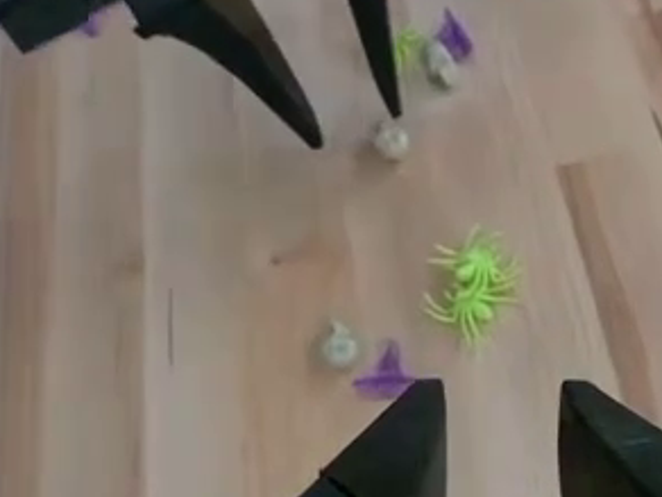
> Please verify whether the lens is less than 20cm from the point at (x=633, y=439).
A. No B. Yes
B
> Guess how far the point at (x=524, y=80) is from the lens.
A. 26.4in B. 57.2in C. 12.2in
C
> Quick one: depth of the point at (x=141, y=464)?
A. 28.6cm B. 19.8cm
A
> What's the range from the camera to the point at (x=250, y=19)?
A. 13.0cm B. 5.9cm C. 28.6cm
C
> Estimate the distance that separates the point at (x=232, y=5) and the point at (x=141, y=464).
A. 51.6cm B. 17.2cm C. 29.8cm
B
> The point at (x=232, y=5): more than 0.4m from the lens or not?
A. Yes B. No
B
